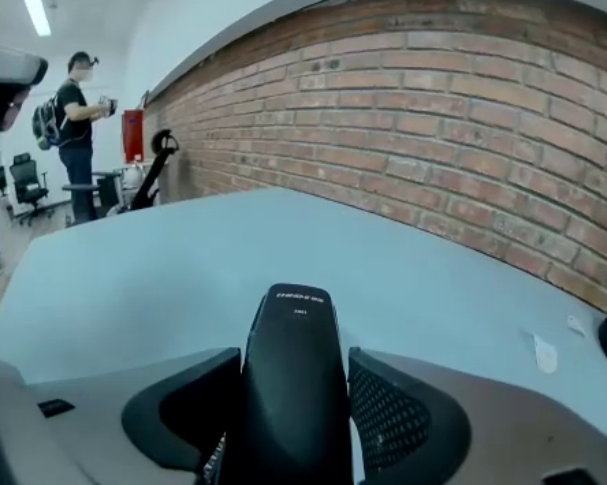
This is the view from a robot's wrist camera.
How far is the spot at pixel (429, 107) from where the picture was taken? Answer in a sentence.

The spot at pixel (429, 107) appears at a camera distance of 0.423 meters.

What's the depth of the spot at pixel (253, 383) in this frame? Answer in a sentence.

The spot at pixel (253, 383) has a depth from the camera of 0.084 meters.

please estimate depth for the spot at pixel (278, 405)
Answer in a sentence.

The spot at pixel (278, 405) has a depth from the camera of 0.079 meters.

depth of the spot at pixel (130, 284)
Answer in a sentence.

The spot at pixel (130, 284) is at a depth of 0.234 meters.

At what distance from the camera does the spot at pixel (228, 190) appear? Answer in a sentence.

The spot at pixel (228, 190) sits 1.105 meters from the camera.

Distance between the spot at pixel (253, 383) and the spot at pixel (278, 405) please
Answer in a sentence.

From the spot at pixel (253, 383) to the spot at pixel (278, 405) it is 0.015 meters.

